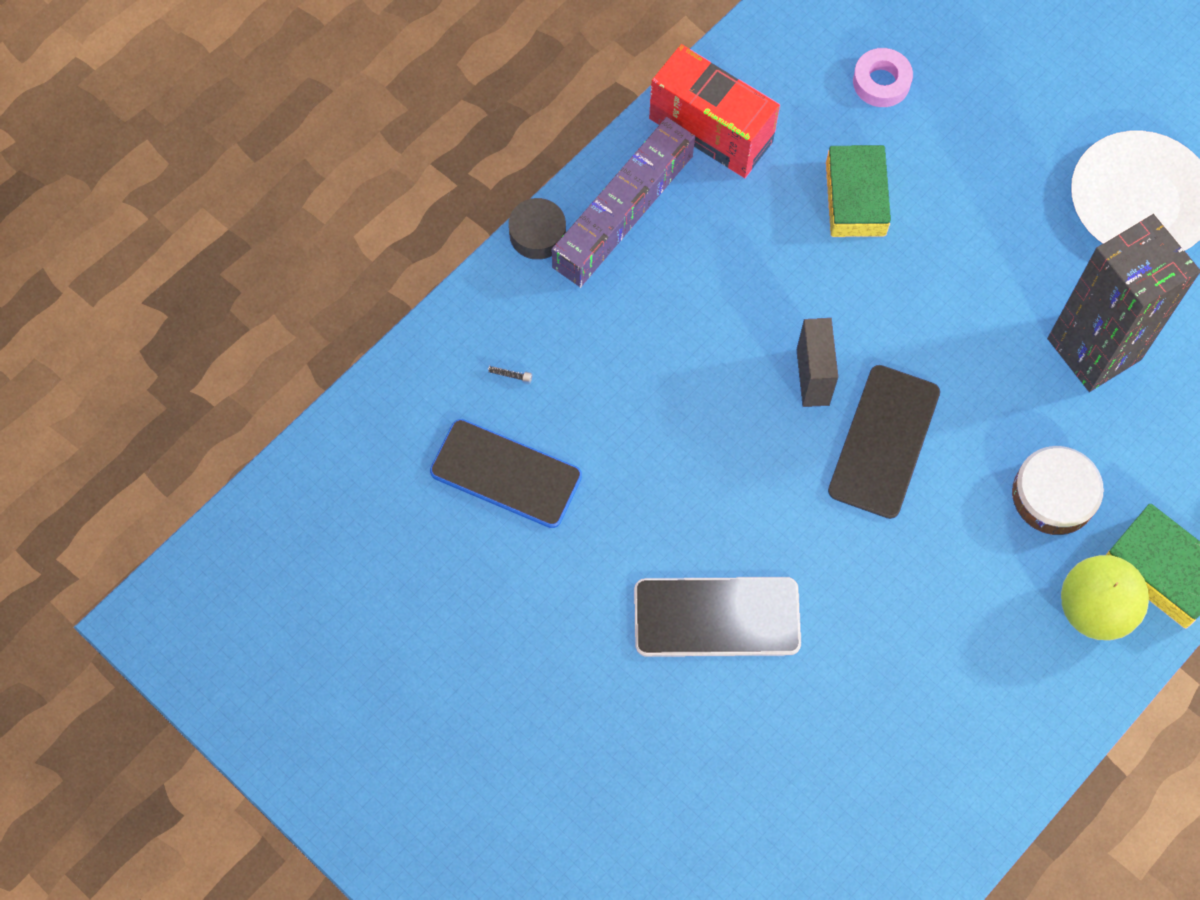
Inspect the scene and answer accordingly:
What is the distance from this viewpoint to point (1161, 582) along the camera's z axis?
6.235 feet

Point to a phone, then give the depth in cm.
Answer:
[884, 441], 198.1 cm

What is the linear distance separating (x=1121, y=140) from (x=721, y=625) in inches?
27.29

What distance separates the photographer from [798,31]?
2163 millimetres

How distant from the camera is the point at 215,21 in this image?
2893mm

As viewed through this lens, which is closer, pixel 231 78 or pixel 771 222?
pixel 771 222

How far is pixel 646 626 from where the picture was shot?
6.267 feet

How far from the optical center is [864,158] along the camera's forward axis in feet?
6.78

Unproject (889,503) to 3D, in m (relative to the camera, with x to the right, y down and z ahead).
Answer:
(0.289, 0.053, 1.958)

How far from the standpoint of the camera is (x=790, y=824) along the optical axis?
1851 mm

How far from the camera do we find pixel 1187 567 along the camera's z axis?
75.05 inches

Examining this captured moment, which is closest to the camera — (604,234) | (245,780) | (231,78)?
(245,780)

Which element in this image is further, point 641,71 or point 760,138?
point 641,71

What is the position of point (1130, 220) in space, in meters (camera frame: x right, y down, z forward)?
(0.562, -0.243, 2.078)

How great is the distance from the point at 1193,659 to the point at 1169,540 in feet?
2.31

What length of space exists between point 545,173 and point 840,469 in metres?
0.99

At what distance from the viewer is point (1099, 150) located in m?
2.09

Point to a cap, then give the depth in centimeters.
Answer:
(536, 227), 204.6 centimeters

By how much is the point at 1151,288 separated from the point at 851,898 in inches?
24.88
